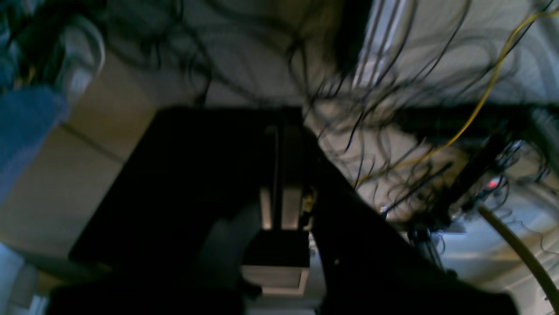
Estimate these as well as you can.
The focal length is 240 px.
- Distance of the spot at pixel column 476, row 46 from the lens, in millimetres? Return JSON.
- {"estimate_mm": 407}
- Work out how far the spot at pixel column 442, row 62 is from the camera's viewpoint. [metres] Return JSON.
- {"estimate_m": 0.429}
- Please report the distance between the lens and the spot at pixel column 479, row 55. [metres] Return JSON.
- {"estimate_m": 0.418}
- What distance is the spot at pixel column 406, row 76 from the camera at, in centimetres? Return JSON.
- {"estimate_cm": 45.2}
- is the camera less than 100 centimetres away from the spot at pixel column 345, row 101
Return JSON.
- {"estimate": true}
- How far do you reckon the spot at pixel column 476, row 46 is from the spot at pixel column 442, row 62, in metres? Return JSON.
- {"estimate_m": 0.055}
